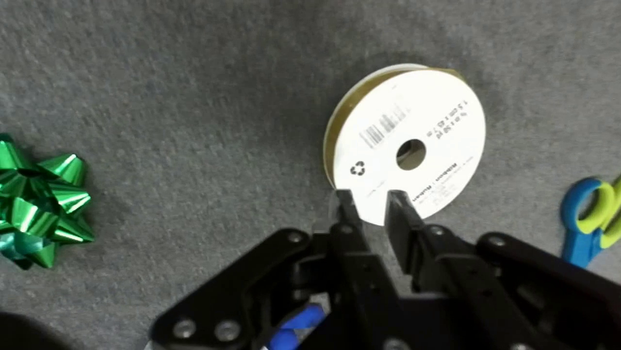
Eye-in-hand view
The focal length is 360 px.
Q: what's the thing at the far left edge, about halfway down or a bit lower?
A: a shiny green gift bow
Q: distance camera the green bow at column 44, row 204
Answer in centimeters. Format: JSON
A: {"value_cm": 18.8}
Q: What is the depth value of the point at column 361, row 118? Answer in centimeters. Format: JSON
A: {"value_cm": 17.7}
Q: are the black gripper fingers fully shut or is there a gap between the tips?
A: They're slightly open, with a gap between the tips.
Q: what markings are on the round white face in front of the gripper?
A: It has printed text, a barcode and a recycling symbol.
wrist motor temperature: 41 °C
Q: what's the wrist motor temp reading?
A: 41 °C
